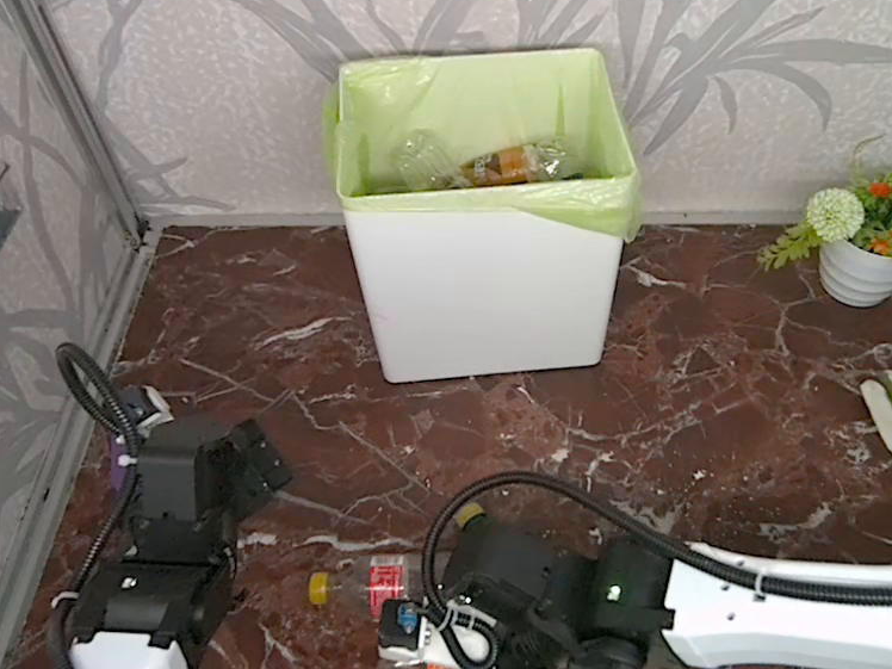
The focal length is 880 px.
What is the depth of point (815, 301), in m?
1.155
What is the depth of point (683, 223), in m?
1.253
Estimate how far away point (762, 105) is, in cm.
114.8
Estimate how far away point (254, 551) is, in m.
0.930
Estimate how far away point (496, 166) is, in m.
1.034
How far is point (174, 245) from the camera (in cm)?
122.2
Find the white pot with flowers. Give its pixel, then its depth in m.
(863, 236), 1.047 m
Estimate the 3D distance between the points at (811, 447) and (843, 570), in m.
0.537
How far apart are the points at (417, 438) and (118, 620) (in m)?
0.495
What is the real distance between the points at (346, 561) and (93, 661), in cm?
41.0
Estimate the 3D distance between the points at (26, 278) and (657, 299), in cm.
77.6
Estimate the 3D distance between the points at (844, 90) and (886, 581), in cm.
80.6
